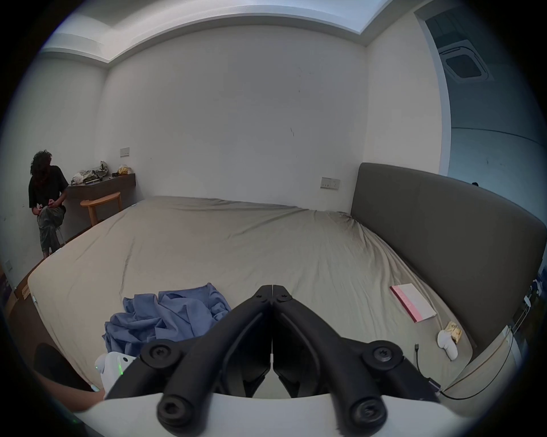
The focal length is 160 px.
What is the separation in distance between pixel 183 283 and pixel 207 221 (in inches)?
21.15

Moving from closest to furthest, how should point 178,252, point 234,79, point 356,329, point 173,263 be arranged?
point 356,329
point 173,263
point 178,252
point 234,79

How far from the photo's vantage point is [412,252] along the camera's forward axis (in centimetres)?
64.0

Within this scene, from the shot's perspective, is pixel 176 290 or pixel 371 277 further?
pixel 371 277

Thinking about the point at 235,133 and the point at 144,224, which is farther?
the point at 235,133

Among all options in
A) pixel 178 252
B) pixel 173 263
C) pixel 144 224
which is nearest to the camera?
pixel 173 263

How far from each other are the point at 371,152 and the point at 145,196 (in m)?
2.270

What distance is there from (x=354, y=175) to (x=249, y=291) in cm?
134.2

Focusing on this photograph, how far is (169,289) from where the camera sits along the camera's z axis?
0.433 metres

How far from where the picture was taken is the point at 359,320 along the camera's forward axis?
1.292 feet

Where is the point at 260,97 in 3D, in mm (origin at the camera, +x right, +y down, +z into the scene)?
(-113, -1014, 1104)

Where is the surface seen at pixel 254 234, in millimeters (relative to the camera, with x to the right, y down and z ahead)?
(-107, 83, 879)

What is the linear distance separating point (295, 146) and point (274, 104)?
1.347ft

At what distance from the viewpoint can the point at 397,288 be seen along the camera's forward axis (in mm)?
511

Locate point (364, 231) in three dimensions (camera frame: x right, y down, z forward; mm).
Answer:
(663, 90, 1065)

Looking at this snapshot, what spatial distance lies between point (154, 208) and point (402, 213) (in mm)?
1723

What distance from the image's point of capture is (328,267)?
2.165 ft

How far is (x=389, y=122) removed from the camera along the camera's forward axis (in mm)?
872

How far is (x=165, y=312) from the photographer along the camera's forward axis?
270 millimetres

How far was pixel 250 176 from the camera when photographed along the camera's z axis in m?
1.348

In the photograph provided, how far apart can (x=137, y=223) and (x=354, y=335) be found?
1.233 metres

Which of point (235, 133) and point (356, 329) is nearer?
point (356, 329)

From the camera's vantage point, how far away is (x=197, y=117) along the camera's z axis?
114.2 cm
